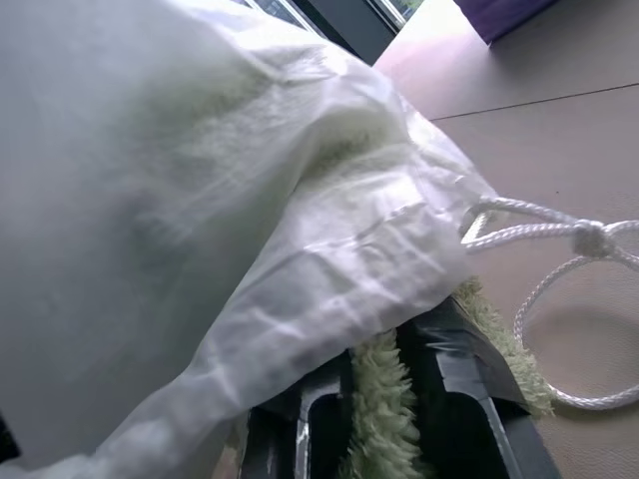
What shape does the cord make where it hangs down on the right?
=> It curves into a rounded loop below a knot.
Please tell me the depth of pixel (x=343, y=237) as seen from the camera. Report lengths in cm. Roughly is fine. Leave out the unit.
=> 7
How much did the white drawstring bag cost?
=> Can't tell from the photo.
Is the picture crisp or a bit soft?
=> A bit soft and hazy.
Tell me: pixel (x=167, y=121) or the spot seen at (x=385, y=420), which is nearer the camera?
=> spot seen at (x=385, y=420)
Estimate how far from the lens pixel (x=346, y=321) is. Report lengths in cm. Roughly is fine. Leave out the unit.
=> 6
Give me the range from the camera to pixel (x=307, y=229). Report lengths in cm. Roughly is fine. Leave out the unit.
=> 7
